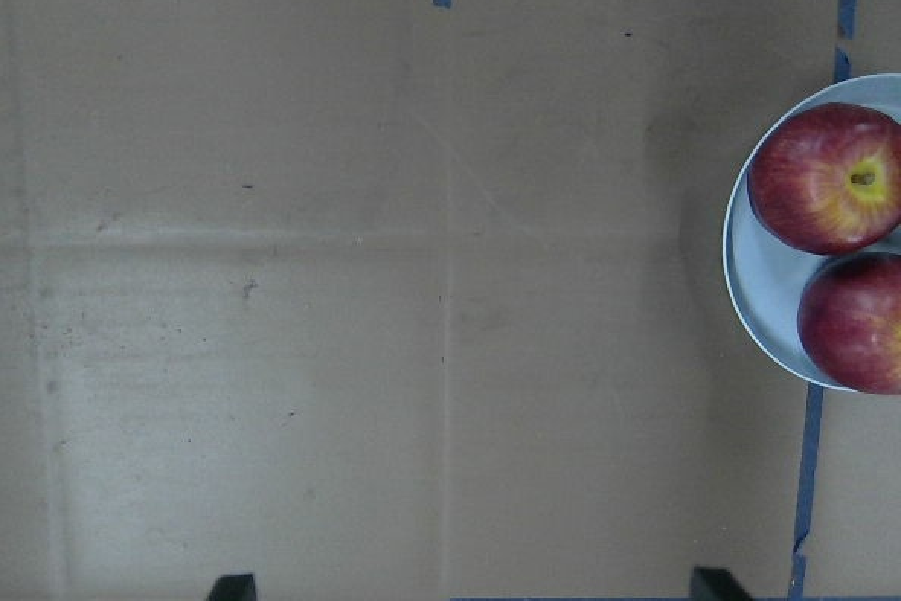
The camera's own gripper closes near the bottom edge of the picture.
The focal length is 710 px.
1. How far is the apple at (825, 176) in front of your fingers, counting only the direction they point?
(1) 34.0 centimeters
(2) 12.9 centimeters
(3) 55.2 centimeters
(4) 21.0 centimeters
4
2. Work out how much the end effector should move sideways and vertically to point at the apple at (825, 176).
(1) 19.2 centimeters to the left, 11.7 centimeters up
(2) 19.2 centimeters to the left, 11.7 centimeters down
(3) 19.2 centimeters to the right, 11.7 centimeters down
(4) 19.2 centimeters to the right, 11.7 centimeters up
4
